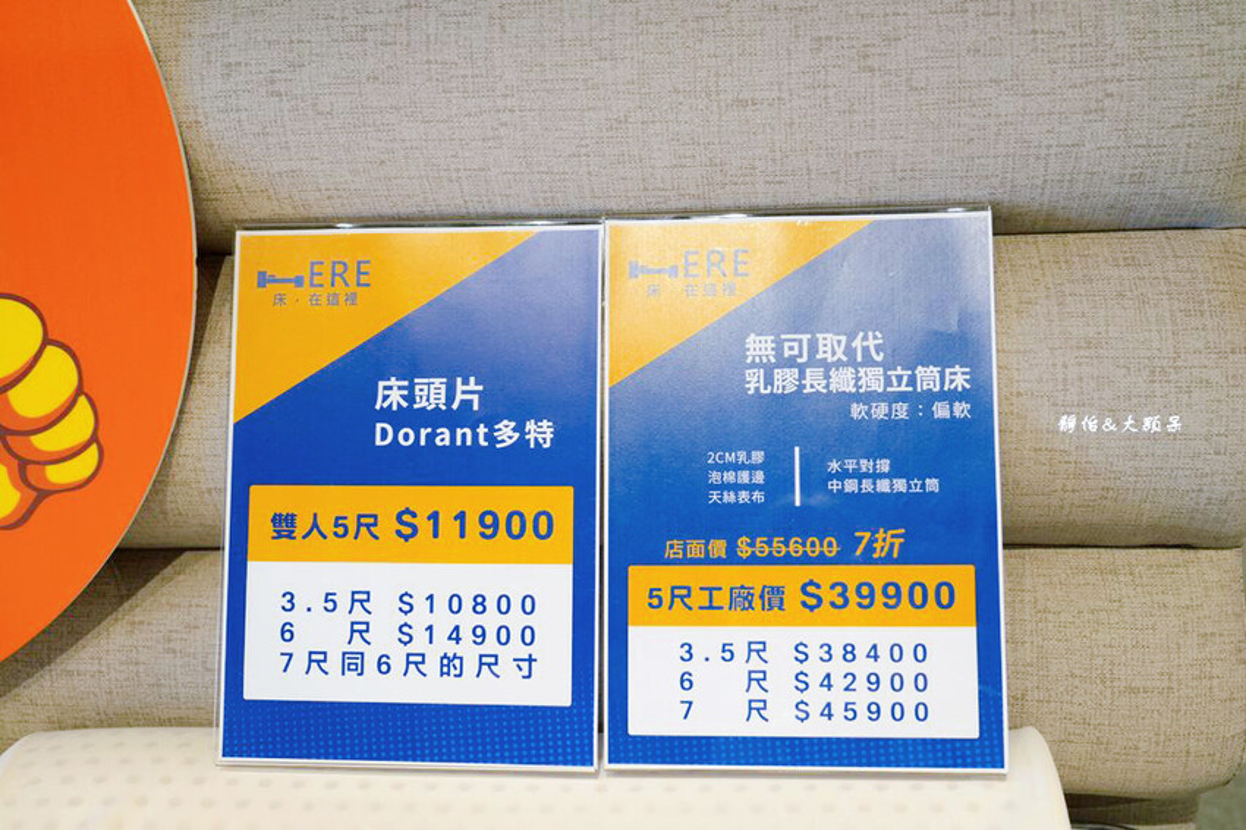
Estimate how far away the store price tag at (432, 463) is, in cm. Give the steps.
Edge pixels: (407, 227), (407, 765)
True size ~ 30.1 cm
Size in pixels = 765 - 227 = 538 px
Focal length ~ 1380 px
Distance from the camera = focal length * true size / size in pixels = 1380 * 30.1 / 538 = 77.2 cm
